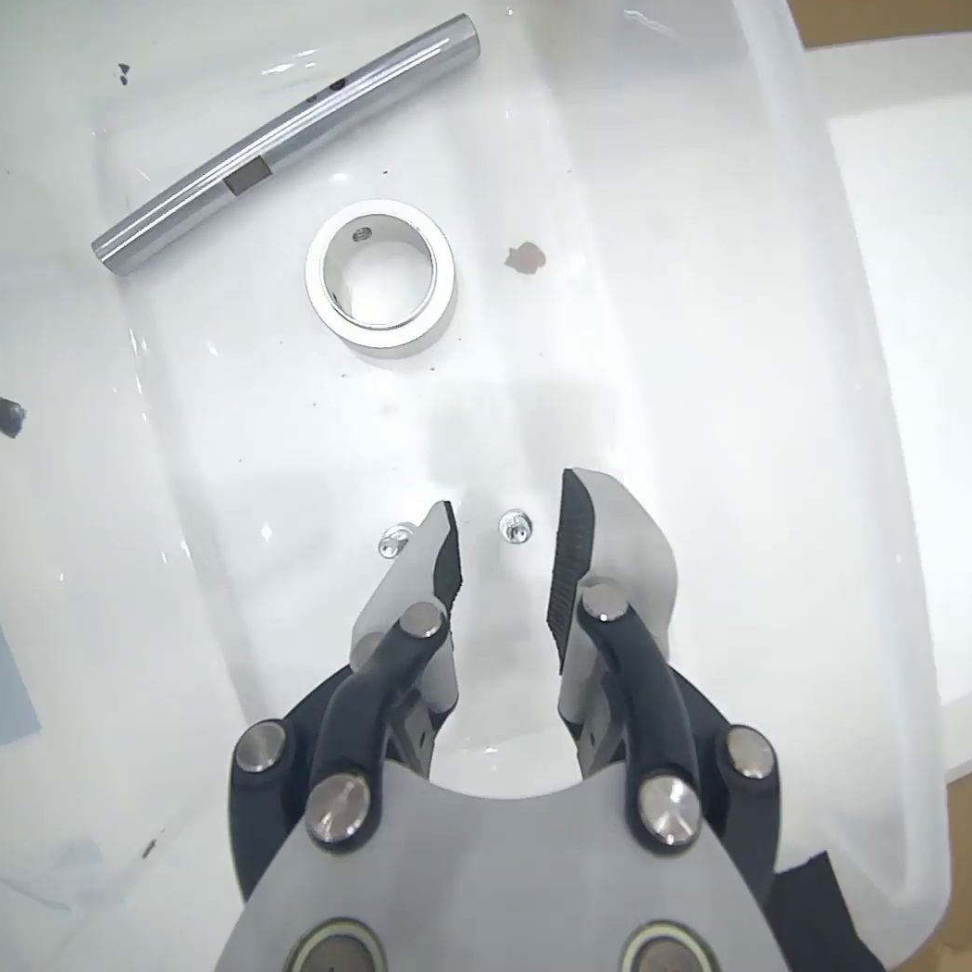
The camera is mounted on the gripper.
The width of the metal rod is 0.015 m.
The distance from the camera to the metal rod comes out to 0.151 m.
